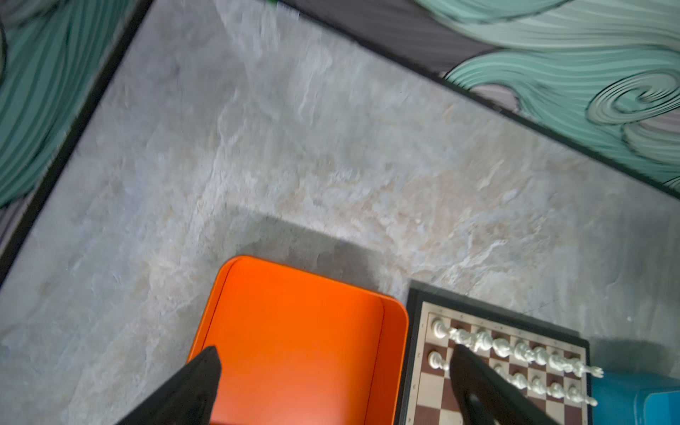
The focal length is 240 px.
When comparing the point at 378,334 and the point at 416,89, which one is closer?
the point at 378,334

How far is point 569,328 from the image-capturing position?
357mm

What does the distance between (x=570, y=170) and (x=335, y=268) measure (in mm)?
453

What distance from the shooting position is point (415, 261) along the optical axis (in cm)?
31.4

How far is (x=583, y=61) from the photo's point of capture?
0.34 m

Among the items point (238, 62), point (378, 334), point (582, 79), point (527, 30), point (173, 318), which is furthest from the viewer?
point (582, 79)

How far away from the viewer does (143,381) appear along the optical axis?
0.22m

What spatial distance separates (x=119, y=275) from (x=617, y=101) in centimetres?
71.7

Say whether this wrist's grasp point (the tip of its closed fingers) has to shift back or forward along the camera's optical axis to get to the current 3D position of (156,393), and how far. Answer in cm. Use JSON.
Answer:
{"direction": "back", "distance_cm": 2.5}

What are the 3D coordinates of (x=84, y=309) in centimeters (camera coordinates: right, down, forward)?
(-23.2, 7.8, 22.1)

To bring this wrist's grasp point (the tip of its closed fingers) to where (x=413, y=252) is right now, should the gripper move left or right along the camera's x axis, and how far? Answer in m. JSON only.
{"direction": "right", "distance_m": 0.104}

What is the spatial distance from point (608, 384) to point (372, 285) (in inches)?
14.30

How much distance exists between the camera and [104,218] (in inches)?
9.35

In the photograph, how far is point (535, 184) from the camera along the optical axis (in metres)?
0.39

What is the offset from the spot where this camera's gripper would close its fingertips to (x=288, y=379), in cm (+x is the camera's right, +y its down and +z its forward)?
(-4.7, 10.5, 15.5)

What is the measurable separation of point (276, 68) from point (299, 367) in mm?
339

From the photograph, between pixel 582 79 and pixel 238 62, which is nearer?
pixel 238 62

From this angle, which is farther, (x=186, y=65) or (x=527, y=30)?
(x=527, y=30)

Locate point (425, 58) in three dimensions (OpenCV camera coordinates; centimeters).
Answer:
(14.7, -24.3, 38.8)

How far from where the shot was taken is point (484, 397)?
0.241 ft

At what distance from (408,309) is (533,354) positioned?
0.529ft

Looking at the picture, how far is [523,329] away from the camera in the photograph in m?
0.32

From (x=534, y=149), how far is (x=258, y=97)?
45.1cm

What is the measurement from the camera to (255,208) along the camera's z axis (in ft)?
0.90

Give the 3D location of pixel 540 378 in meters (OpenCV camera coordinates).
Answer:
(0.268, 0.194, 0.311)

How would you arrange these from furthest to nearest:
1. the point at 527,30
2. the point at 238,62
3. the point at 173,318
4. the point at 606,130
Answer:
the point at 606,130
the point at 527,30
the point at 238,62
the point at 173,318

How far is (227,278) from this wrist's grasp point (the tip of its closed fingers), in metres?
0.19
